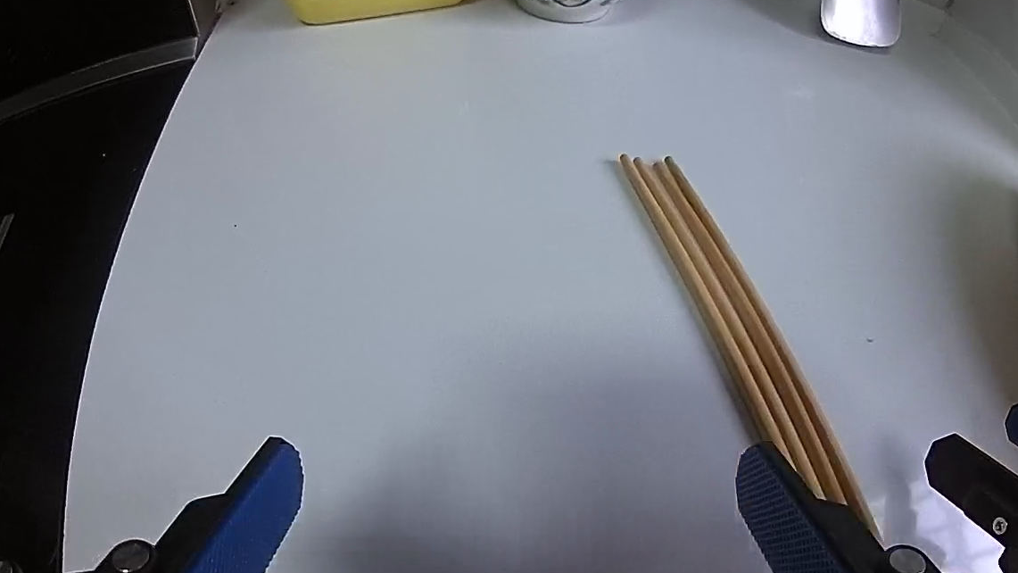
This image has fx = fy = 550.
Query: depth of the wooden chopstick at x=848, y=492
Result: Somewhere near 6.8 inches.
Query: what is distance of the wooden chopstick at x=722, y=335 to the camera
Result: About 8.2 inches.
